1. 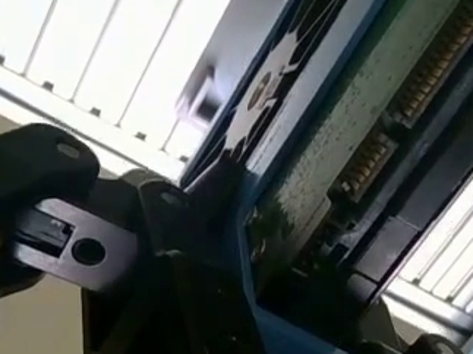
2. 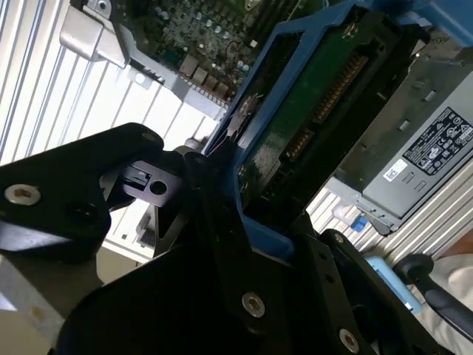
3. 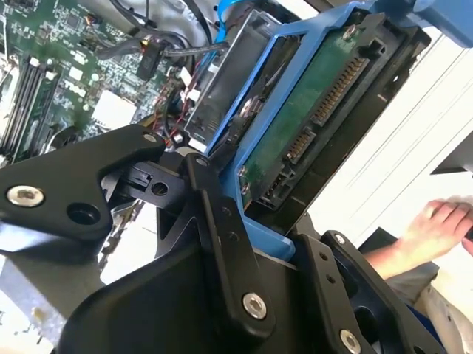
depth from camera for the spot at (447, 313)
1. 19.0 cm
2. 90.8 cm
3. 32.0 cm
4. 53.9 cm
2.
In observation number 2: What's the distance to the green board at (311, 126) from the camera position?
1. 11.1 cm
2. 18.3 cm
1.
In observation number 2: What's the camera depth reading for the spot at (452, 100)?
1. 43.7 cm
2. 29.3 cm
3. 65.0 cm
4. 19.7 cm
2.
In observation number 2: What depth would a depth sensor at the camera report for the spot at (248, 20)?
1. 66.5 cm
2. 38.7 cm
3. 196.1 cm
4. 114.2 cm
2.
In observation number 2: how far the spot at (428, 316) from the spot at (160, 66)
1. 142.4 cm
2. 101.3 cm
2.
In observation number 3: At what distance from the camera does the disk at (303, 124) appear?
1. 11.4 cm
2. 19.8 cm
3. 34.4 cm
1.
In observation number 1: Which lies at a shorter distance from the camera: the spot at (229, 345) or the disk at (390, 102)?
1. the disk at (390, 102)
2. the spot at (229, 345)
2.
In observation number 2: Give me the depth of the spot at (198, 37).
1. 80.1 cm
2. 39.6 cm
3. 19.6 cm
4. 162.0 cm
2.
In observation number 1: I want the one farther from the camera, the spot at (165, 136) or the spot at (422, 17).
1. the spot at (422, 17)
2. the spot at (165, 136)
2.
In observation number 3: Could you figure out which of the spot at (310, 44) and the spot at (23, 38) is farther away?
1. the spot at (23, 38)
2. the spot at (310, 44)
1.
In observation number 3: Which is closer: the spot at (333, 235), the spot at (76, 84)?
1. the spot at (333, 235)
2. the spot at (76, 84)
1.
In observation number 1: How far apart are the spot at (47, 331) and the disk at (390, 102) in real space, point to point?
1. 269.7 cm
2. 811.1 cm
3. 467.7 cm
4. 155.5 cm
4.
